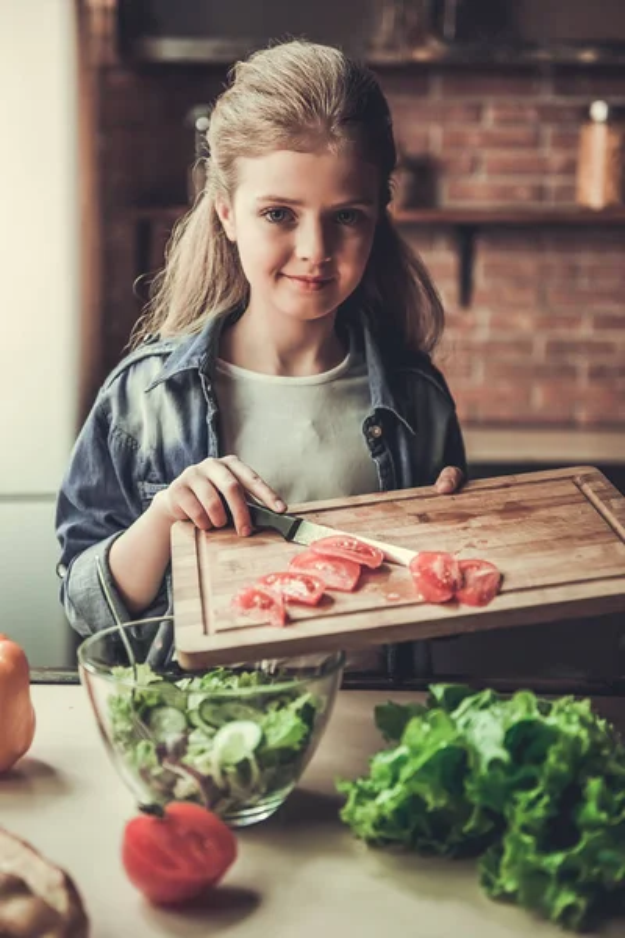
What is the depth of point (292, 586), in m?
1.122
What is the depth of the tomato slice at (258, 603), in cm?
109.0
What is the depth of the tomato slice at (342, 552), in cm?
119.9
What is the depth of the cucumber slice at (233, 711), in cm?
92.8
